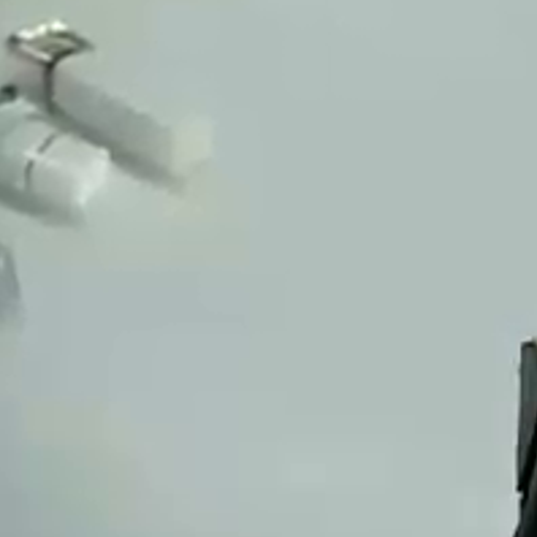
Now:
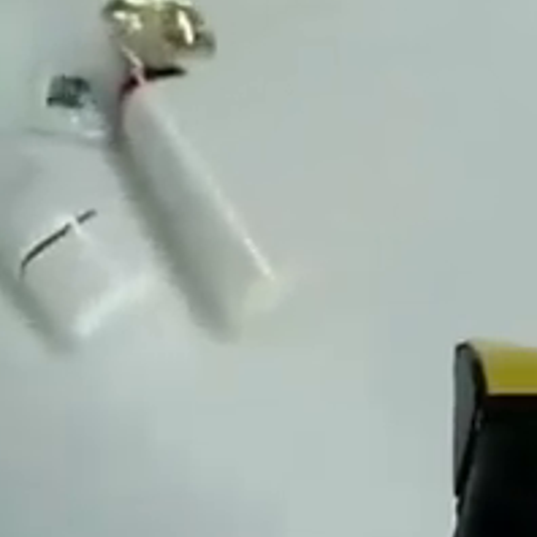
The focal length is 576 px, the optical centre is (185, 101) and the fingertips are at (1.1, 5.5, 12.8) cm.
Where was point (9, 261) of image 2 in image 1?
[14, 182]
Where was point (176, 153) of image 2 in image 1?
[98, 93]
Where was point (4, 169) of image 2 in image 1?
out of view
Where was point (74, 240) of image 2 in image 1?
[43, 161]
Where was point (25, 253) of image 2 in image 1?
[23, 170]
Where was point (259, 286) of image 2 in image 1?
[182, 149]
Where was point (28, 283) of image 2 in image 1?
[33, 189]
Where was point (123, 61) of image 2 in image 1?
[35, 61]
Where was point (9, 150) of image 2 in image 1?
out of view
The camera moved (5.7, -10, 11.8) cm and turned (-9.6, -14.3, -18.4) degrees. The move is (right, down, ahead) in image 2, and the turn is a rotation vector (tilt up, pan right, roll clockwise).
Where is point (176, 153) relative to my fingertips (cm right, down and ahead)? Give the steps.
In image 1: (98, 93)
Lens distortion: small
With the camera's turn undone = (98, 93) rotated by (9.6, 14.3, 18.4) degrees = (263, -8)
Disparity in y = -8 - 153 = -161 px
Pixels from centre = -8 - 101 = -109 px
Depth = (focal length * move down - pixels from centre * move ahead) / disparity = (576 * (-10) - (-109) * 11.8) / (-161) = (-5760 - (-1286.2)) / (-161) = -4473.8 / (-161) = 27.8 cm
Right of the camera = (x - centre x) * depth / focal length = (176 - 185) * 27.8 / 576 = -0.4 cm
Down from the camera = (y - centre y) * depth / focal length = (153 - 101) * 27.8 / 576 = 2.5 cm
Offset = (right, down, depth) - fingertips = (-0.4, 2.5, 27.8) - (1.1, 5.5, 12.8) = (-1.5, -3.0, 15.0) cm
Between the fingers? no
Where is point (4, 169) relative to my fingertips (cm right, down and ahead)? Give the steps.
In image 1: out of view, so can't triangulate
Depth: about 27.5 cm
Right of the camera: about -9.0 cm
Down from the camera: about 3.4 cm
Offset = (right, down, depth) - fingertips = (-9.0, 3.4, 27.5) - (1.1, 5.5, 12.8) = (-10.1, -2.1, 14.7) cm
Between the fingers? no
